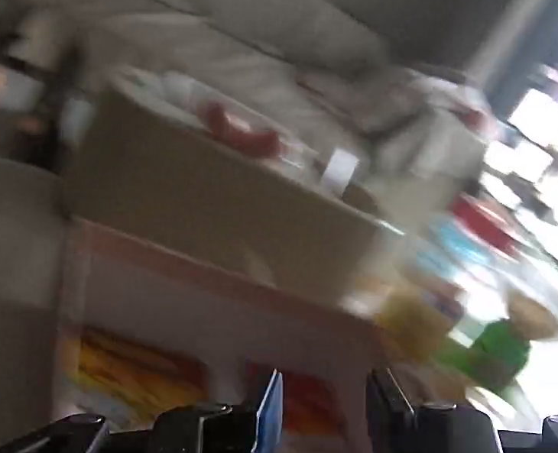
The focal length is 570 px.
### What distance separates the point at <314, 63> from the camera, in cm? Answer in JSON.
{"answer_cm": 207.1}

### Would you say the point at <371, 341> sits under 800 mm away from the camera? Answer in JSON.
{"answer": true}

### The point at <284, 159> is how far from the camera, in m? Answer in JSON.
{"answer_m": 0.394}

